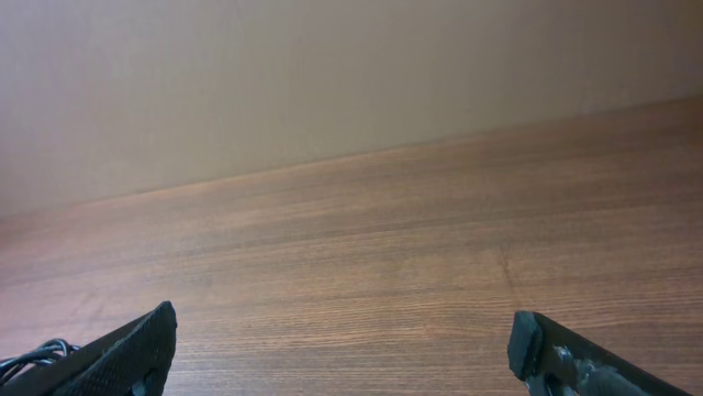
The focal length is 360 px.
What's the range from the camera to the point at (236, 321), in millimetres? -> 338 mm
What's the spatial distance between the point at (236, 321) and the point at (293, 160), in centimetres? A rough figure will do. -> 35 cm
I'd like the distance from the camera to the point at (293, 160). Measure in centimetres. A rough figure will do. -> 64 cm
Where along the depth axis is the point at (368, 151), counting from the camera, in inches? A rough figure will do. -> 24 in
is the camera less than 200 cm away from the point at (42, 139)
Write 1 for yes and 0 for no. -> 1
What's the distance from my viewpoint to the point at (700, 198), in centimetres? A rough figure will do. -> 34 cm
